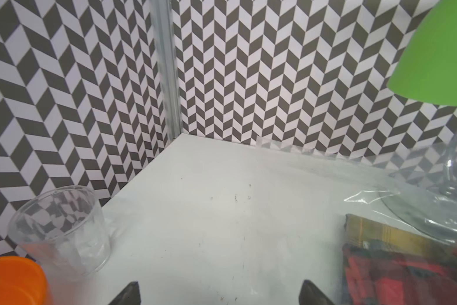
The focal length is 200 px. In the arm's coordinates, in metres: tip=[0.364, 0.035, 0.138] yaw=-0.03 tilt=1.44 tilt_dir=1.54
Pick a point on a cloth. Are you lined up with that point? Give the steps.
Cloth: at (408, 293)
Spot straight below the gripper: below the image
Gap right in the image ≈ 0.222 m
Gap up in the image ≈ 0.051 m
Image right, in the arm's axes = (cos(yaw), sin(yaw)) = (cos(-0.03), sin(-0.03)) = (1.000, -0.030)
Image up, in the arm's axes = (-sin(yaw), cos(yaw)) = (0.030, 1.000)
Move = gap right * image right + gap up * image up = 0.222 * (1.000, -0.030) + 0.051 * (0.030, 1.000) = (0.224, 0.044) m
Target = tip + move = (0.364, 0.035) + (0.224, 0.044) = (0.588, 0.079) m
Length of the move = sqrt(0.224^2 + 0.044^2) = 0.228 m
Lined up (within 0.02 m)? 0.228 >= 0.02, so no
